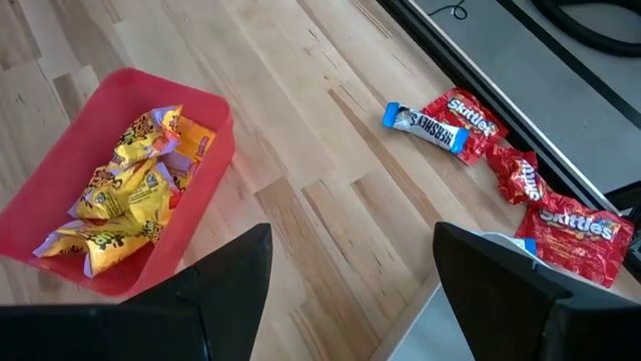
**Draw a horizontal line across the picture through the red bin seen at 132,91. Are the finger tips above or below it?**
below

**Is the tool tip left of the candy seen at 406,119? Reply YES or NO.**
YES

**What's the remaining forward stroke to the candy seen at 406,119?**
0.257 metres

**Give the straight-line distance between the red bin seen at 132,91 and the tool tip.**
0.315 metres

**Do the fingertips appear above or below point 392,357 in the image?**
above

